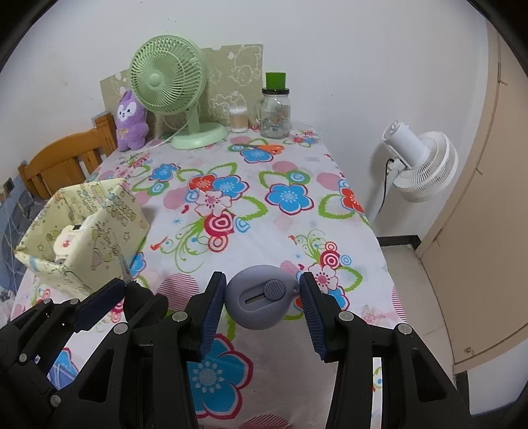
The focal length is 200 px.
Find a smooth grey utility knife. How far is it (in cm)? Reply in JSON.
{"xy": [261, 302], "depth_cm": 11.0}
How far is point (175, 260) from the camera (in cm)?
25.2
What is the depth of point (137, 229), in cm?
25.7
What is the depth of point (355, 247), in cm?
26.4
